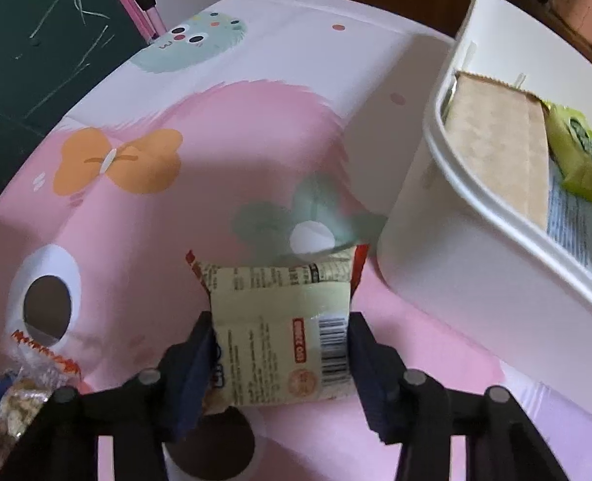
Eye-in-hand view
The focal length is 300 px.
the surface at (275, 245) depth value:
14.0 cm.
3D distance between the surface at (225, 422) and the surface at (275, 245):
8.3 cm.
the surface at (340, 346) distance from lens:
10.5 cm.
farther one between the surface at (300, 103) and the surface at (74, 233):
The surface at (300, 103).
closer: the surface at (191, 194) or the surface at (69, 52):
The surface at (191, 194).
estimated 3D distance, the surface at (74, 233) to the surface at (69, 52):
37.2 cm.
